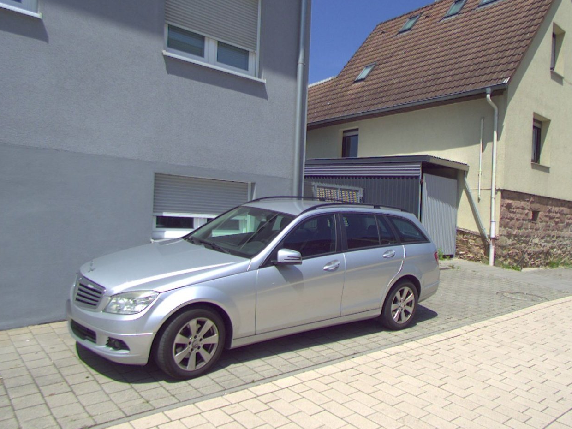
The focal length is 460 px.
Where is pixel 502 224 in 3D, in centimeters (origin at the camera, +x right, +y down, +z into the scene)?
(561, 25, 1181)

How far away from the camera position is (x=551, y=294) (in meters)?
8.02

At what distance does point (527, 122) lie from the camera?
41.0 ft

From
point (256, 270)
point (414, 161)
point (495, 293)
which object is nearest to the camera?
point (256, 270)

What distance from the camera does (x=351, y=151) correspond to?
1636cm

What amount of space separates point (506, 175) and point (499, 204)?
2.39 ft

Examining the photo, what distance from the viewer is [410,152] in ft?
46.2

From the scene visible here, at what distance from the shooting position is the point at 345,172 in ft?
44.2

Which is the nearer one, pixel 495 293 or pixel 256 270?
pixel 256 270

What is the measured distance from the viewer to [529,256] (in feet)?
41.8

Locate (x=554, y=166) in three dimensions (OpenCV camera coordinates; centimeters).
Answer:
(804, -138, 1367)

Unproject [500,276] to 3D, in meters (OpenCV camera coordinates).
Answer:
(4.53, 1.26, 9.58)

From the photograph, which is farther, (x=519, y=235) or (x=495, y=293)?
(x=519, y=235)

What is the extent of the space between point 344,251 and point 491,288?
15.4 feet

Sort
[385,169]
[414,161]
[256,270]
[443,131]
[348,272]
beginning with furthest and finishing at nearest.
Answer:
[443,131] → [385,169] → [414,161] → [348,272] → [256,270]

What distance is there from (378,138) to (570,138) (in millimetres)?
5959

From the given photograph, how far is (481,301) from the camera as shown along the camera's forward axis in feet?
23.5

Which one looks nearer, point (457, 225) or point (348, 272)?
point (348, 272)

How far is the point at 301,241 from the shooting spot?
6.51m

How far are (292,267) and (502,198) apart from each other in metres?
9.31

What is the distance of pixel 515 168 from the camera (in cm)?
1205

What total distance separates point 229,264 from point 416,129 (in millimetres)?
11247

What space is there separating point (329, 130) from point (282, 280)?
43.2ft
